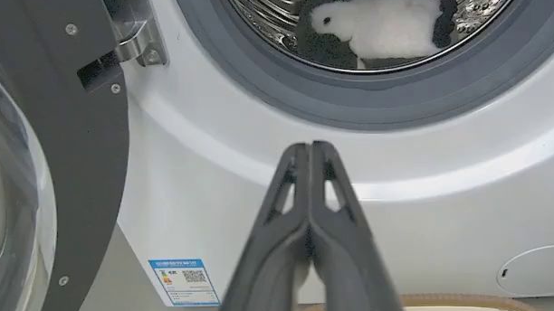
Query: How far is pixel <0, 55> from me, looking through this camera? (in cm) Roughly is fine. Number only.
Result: 27
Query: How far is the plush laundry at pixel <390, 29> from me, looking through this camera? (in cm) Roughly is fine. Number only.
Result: 53
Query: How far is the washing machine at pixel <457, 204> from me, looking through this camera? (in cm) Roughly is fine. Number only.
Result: 45
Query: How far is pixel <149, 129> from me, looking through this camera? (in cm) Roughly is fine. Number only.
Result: 42
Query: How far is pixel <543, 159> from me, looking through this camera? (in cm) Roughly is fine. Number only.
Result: 40
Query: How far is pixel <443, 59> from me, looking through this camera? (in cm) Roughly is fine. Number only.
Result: 44
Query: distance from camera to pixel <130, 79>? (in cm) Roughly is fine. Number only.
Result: 40
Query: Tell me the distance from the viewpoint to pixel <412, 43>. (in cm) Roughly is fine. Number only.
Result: 52
